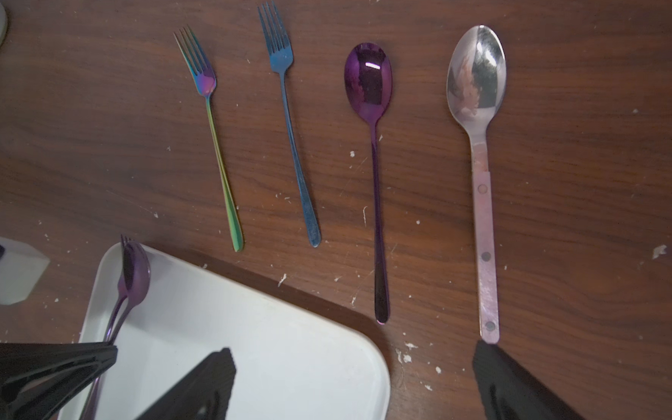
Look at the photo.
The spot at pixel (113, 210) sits 30 centimetres from the camera.
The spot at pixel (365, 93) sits 21 centimetres from the camera.
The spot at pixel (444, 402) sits 18 centimetres from the camera.
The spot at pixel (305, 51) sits 25 centimetres from the camera.
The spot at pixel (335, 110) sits 23 centimetres from the camera.
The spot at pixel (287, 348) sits 22 centimetres from the camera.
